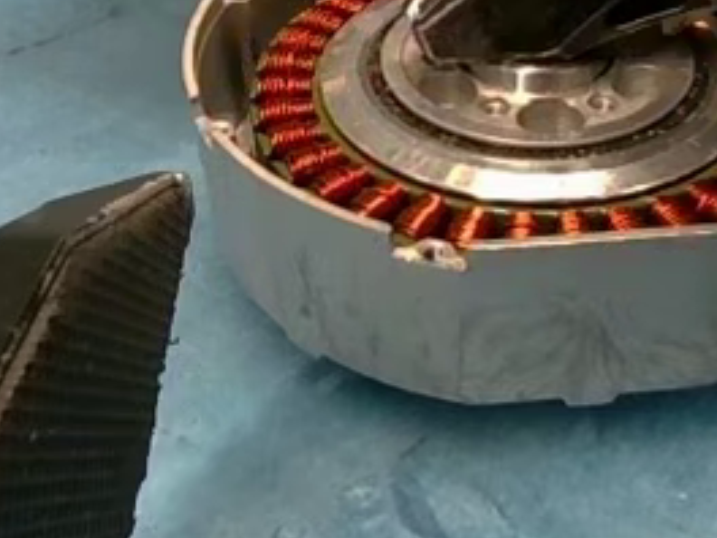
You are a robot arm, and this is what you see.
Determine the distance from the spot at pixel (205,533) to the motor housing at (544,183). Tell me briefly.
About 2.2 in.
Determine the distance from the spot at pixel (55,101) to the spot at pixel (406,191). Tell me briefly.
About 3.5 in.
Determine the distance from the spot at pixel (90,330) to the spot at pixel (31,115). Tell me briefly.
About 4.5 in.
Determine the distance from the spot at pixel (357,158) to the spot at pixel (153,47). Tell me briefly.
About 3.3 in.
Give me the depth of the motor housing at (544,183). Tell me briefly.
It's 4.9 in away.
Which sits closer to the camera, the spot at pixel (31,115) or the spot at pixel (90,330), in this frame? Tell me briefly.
It's the spot at pixel (90,330).
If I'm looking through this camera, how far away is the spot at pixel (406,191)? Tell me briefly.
The camera is 5.0 in from the spot at pixel (406,191).
